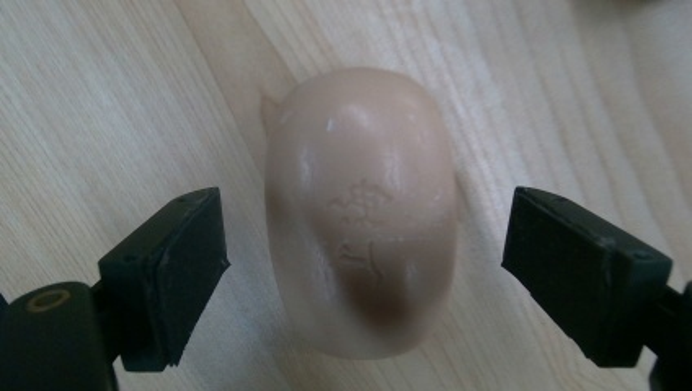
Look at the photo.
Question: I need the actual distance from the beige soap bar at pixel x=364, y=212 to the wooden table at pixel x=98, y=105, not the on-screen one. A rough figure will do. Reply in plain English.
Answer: Straight-line distance, the beige soap bar at pixel x=364, y=212 to the wooden table at pixel x=98, y=105: 10 centimeters.

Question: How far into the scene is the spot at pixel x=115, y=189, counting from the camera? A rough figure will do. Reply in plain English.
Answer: The camera sees the spot at pixel x=115, y=189 at a depth of 13 centimeters.

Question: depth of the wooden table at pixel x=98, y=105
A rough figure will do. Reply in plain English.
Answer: The wooden table at pixel x=98, y=105 sits 12 centimeters from the camera.

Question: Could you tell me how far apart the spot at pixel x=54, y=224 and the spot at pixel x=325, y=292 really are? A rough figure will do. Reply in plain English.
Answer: Between the spot at pixel x=54, y=224 and the spot at pixel x=325, y=292, the distance is 11 centimeters.

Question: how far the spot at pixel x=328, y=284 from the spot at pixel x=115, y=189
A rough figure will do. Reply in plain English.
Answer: The vector from the spot at pixel x=328, y=284 to the spot at pixel x=115, y=189 has a length of 9 centimeters.

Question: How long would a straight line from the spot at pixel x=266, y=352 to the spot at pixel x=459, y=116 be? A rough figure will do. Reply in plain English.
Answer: The segment joining the spot at pixel x=266, y=352 and the spot at pixel x=459, y=116 has a length of 11 centimeters.

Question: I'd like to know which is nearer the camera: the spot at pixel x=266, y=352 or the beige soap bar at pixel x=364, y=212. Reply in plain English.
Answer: Of the spot at pixel x=266, y=352 and the beige soap bar at pixel x=364, y=212, the lower depth value goes to the beige soap bar at pixel x=364, y=212.

